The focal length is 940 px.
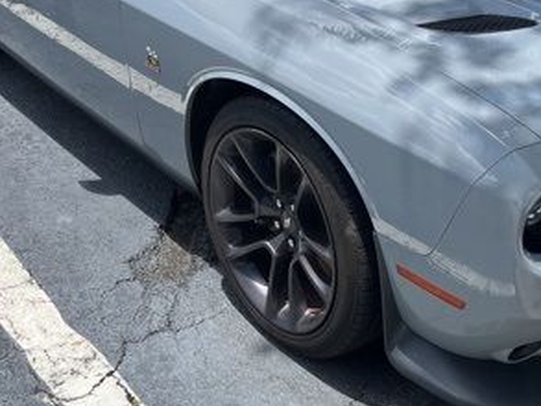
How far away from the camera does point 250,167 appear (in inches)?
105

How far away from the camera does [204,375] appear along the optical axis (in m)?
2.79

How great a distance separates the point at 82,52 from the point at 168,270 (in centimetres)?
82

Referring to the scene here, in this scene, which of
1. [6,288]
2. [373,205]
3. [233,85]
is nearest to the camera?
[373,205]

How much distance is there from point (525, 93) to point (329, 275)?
30.1 inches

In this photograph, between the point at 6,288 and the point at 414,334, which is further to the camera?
the point at 6,288

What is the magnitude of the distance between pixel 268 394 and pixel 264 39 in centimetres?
99

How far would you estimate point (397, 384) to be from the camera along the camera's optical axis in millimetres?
2718

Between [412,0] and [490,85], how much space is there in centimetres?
50

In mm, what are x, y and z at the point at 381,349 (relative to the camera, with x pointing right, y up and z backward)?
(331, -433, -2833)

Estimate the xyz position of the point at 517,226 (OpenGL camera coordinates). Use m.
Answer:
(0.51, -0.05, -1.93)

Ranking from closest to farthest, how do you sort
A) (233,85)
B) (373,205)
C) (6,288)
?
(373,205) → (233,85) → (6,288)

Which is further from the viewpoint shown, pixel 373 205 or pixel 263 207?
pixel 263 207

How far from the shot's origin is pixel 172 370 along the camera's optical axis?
9.26ft

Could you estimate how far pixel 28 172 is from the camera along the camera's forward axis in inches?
154

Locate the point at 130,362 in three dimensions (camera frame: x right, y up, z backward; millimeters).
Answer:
(-405, -461, -2857)

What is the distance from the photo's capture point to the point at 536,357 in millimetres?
2261

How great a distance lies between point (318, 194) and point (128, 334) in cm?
91

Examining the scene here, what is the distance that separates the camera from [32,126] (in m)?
4.28

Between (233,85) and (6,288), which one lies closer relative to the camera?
(233,85)

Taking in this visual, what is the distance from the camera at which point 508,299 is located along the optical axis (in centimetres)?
201

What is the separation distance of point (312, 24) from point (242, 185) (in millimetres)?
562

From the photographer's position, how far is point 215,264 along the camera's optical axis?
330 cm
